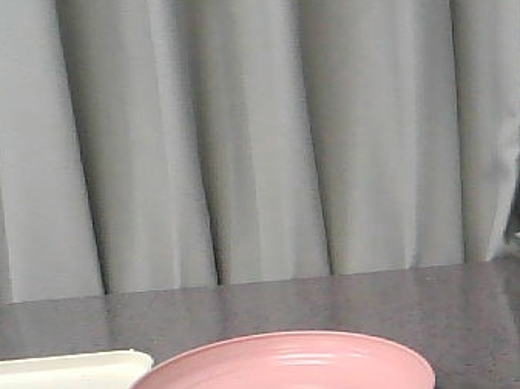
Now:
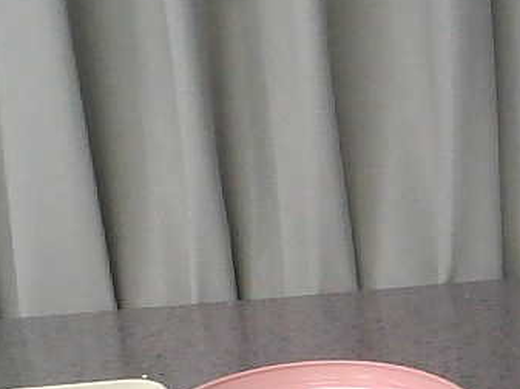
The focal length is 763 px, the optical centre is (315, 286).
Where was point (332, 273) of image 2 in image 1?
[306, 260]
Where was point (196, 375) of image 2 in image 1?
[179, 347]
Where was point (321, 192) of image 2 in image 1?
[295, 183]
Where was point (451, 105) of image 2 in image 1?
[414, 103]
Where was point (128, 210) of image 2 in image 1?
[115, 201]
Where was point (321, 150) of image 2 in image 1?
[294, 145]
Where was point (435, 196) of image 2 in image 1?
[401, 188]
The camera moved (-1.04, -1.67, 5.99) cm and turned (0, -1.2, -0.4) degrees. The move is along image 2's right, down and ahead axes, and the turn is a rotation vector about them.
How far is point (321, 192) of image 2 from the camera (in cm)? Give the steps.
In image 1: (295, 183)
Lens distortion: small
Corrected for the turn = (295, 183) rotated by (0, 1.2, 0.4) degrees = (312, 183)
Parallax in x = 312 - 321 = -9 px, too small to triangulate
Depth ≈ 77.7 cm
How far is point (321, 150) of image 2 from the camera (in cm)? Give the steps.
In image 1: (294, 145)
Lens distortion: small
Corrected for the turn = (294, 145) rotated by (0, 1.2, 0.4) degrees = (311, 145)
Parallax in x = 311 - 321 = -10 px
Pixels from centre = 311 - 315 = -4 px
Depth = (focal length · move right - pixels from centre · move ahead) / parallax = (763 · (-1.04) - (-4) · 5.99) / (-10) = (-793.52 - (-23.96)) / (-10) = -769.56 / (-10) = 77.0 cm
